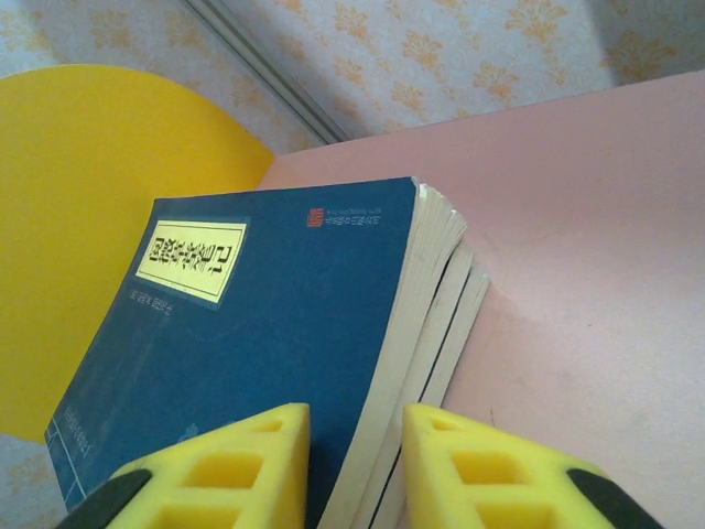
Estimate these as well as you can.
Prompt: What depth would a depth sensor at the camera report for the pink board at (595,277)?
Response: ~0.103 m

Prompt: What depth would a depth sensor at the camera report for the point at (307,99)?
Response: ~0.728 m

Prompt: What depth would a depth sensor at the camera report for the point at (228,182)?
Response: ~0.261 m

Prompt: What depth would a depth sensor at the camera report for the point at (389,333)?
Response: ~0.094 m

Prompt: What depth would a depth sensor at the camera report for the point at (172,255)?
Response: ~0.191 m

